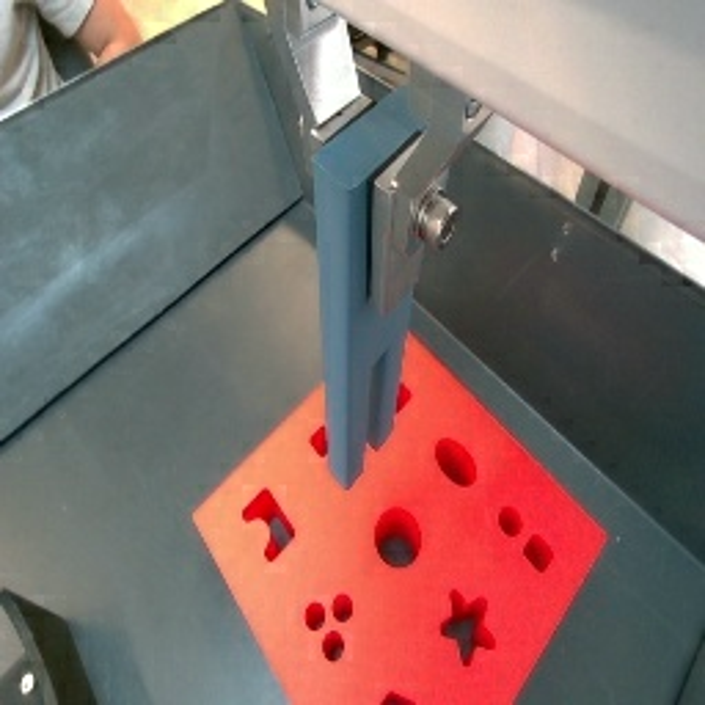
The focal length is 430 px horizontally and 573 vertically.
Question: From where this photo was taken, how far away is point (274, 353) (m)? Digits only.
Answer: 0.476

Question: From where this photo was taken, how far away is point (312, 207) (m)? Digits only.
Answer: 0.580

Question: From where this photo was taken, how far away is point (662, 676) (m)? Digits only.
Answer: 0.322

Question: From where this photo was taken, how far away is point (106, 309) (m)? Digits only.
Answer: 0.480

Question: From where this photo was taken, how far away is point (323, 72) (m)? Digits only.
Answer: 0.123

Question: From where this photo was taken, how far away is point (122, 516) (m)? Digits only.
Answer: 0.401

